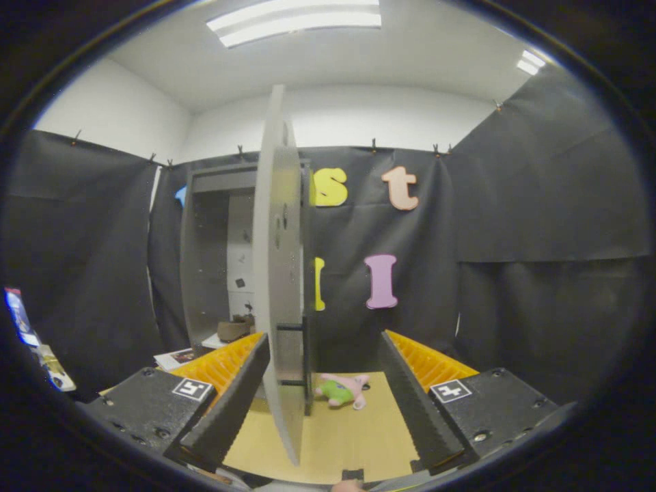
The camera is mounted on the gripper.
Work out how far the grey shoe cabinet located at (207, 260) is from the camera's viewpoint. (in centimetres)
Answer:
Maybe 71.2 centimetres.
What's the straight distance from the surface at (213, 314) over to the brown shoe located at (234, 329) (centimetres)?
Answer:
That's roughly 13.8 centimetres.
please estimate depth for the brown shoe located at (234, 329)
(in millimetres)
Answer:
642 millimetres.
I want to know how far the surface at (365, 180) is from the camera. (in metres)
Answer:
1.130 metres or so.
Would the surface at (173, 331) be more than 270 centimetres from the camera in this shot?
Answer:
No.
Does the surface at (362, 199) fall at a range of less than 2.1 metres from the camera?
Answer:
Yes.
